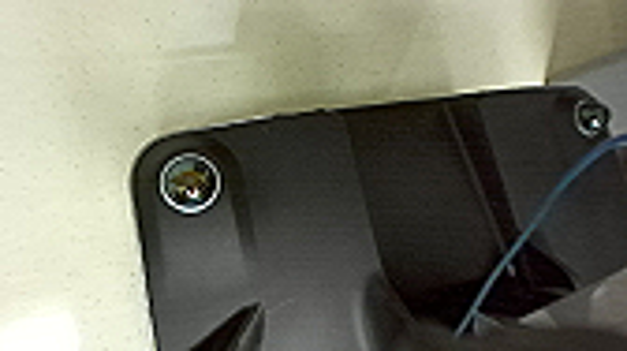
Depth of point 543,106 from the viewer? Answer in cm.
47 centimetres
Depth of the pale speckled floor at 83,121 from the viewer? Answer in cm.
55 centimetres
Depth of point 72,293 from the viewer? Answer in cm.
52 centimetres
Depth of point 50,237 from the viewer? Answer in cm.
52 centimetres
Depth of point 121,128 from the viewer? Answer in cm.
56 centimetres
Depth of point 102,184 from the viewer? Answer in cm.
55 centimetres
